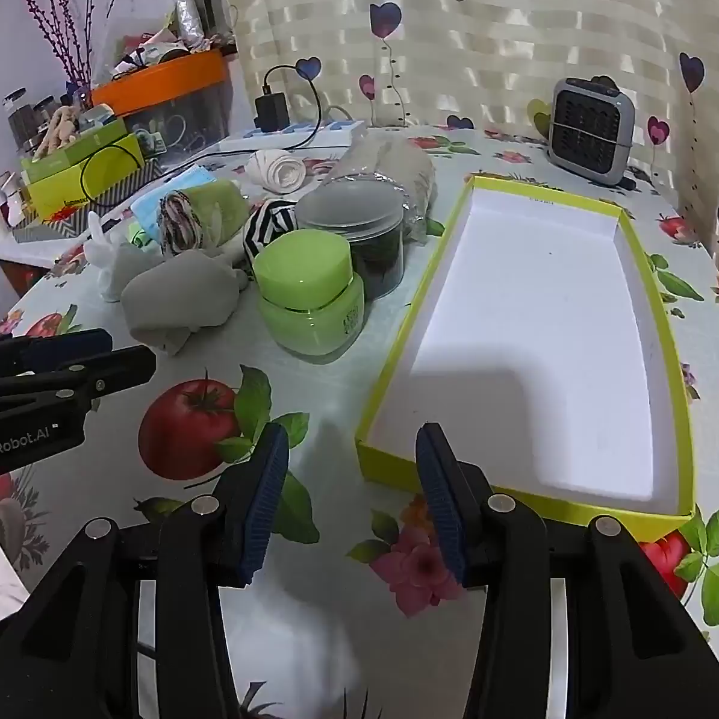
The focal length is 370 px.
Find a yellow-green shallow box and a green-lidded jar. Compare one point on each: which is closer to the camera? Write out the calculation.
Yellow-green shallow box: at (533, 342), depth ≈ 20.2 cm
Green-lidded jar: at (312, 296), depth ≈ 17.8 cm
Compare the depths: 17.8 < 20.2
Closer to the camera: green-lidded jar
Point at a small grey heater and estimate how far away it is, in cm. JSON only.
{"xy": [593, 119], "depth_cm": 32.4}
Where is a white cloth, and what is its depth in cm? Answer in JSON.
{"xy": [272, 168], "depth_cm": 36.4}
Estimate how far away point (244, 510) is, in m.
0.075
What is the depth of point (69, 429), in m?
0.099
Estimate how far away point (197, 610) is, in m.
0.046
